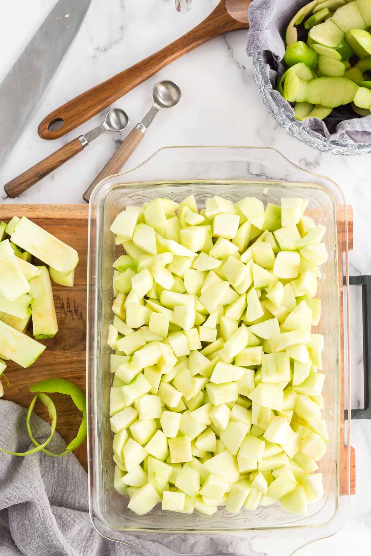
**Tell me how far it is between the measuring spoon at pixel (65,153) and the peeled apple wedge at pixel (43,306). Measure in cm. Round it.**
15 cm

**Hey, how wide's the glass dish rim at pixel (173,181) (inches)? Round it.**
9 in

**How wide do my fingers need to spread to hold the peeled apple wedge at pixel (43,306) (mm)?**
19 mm

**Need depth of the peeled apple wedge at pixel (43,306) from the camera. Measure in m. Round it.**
0.67 m

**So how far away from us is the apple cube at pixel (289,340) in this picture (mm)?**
611 mm

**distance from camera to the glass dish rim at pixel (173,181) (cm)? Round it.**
65 cm

